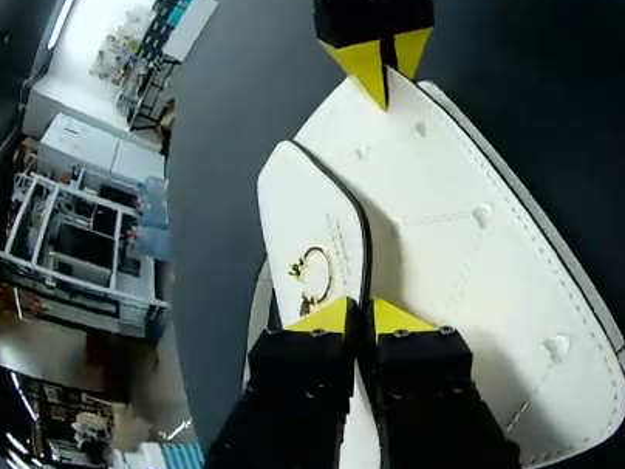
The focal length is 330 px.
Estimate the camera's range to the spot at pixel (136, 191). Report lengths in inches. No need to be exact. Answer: About 161 in.
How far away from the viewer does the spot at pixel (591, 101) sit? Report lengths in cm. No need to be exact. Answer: About 11 cm.
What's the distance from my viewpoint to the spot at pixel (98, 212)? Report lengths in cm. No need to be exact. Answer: Close to 363 cm.
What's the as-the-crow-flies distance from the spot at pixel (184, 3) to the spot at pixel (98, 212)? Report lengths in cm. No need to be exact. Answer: About 299 cm.
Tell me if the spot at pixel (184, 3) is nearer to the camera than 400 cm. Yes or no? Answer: yes
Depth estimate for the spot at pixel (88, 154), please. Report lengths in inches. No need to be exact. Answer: Somewhere near 156 in.
